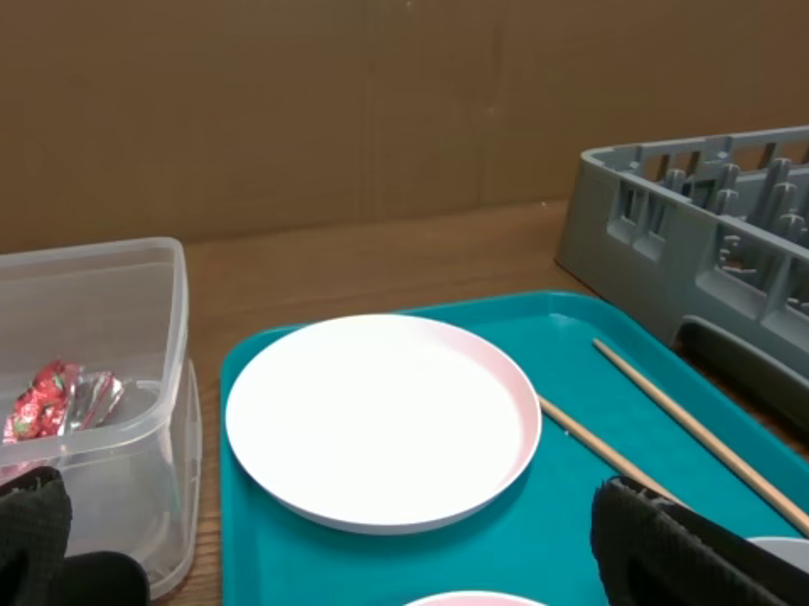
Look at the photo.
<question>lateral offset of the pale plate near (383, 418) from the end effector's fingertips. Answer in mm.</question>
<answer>That's 31 mm right.</answer>
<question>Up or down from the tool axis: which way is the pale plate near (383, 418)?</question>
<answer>You'd move down.</answer>
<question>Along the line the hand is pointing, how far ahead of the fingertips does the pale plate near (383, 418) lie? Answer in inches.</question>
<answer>Roughly 8.1 in.</answer>
